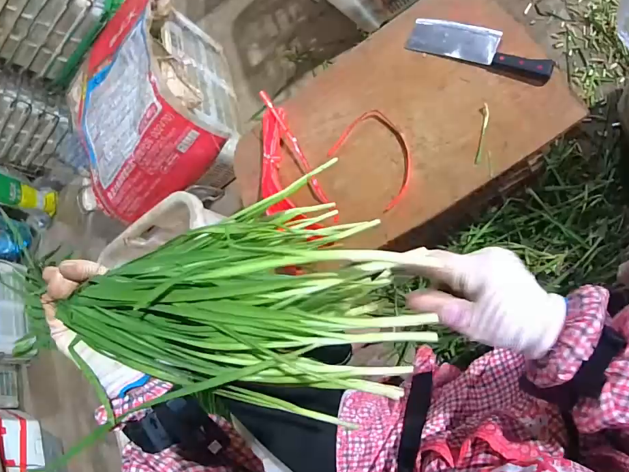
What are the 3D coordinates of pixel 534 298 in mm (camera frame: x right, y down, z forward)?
(170, 53, 294)

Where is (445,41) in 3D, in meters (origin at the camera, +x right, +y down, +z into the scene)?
(0.223, -0.326, 0.631)

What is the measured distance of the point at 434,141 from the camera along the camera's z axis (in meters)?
0.620

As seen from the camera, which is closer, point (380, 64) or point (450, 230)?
point (380, 64)

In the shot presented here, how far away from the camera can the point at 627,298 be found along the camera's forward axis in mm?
552

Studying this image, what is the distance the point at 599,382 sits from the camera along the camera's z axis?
26.9 cm

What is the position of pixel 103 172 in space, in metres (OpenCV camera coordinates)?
(-0.592, -0.161, 1.065)

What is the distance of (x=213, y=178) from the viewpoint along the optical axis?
1.215 meters

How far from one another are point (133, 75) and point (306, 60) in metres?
0.532

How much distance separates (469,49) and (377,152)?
0.760ft

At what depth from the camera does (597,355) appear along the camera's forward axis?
26.5cm

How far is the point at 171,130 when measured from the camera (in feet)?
3.069

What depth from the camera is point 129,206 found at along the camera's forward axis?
3.589 feet

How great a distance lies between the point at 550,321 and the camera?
28.2 cm

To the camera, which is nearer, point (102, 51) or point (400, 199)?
point (400, 199)

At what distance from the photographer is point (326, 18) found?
121.6 cm

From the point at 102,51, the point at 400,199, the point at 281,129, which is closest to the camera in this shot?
the point at 400,199

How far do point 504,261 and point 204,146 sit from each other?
82.7 centimetres

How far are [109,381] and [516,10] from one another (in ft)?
3.611

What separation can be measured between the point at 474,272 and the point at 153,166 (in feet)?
2.938

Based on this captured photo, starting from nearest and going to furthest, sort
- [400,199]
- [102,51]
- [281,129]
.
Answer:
[400,199] → [281,129] → [102,51]

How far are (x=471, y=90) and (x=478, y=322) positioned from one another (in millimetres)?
433
